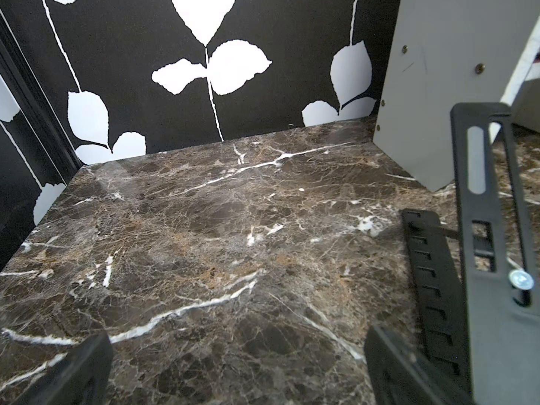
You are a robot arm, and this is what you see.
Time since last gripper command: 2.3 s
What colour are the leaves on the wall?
The leaves are white.
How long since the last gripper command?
2.3 s
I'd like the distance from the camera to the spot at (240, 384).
About 0.161 meters.
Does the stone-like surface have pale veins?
Yes, pale veins run across the surface.
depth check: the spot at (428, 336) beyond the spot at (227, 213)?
Nope.
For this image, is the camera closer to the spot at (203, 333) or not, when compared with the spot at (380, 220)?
Yep.
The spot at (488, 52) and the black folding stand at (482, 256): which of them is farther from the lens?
The spot at (488, 52).
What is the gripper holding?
Nothing
